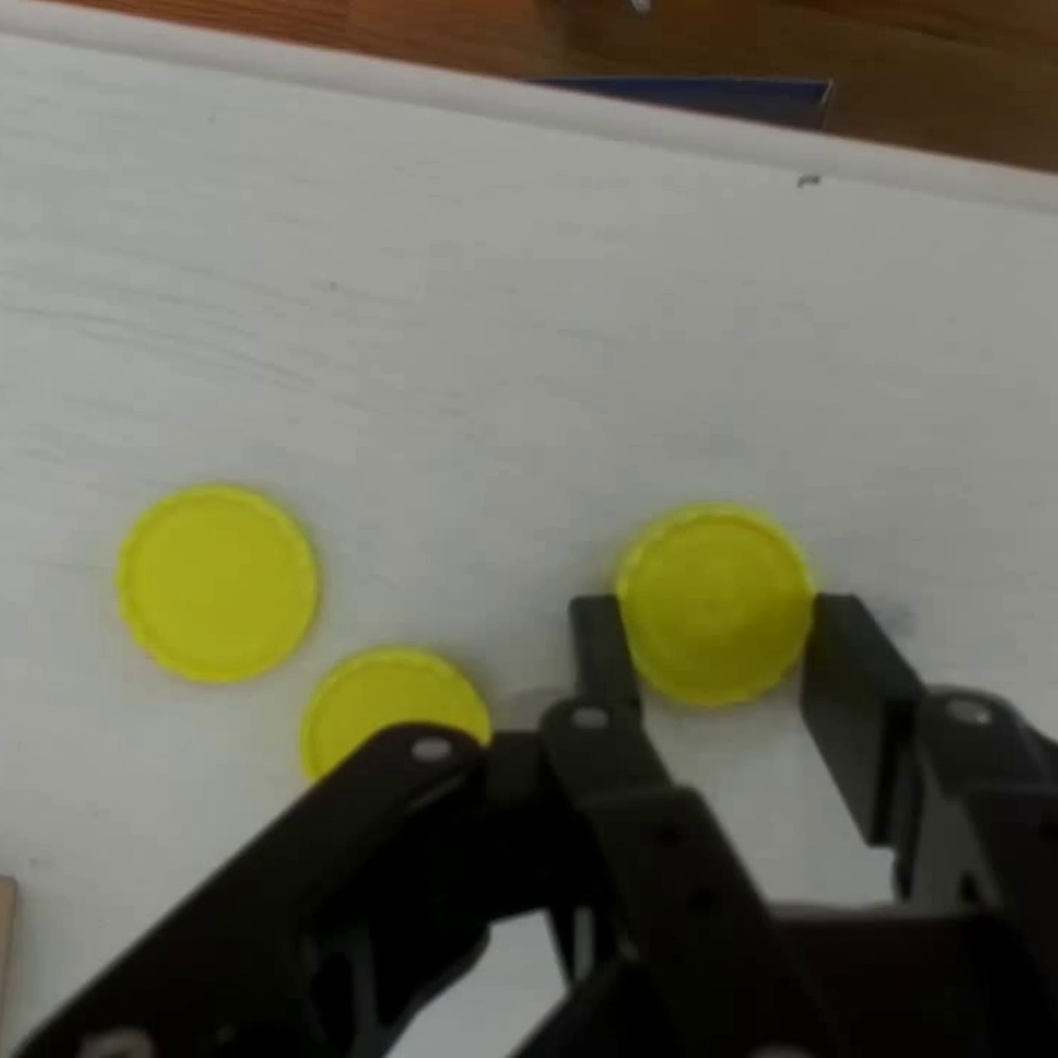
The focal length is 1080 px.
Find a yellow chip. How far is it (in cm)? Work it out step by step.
Position in the image: (714, 589)
Endpoints: (691, 505), (747, 701)
Size in pixels = sqrt((747 - 691)^2 + (701 - 505)^2) = 204 px
True size: about 3.3 cm
Distance from the camera = focal length * true size / size in pixels = 1080 * 3.3 / 204 = 17.5 cm
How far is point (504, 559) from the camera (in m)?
0.174
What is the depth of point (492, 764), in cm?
12.5
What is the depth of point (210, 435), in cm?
17.2
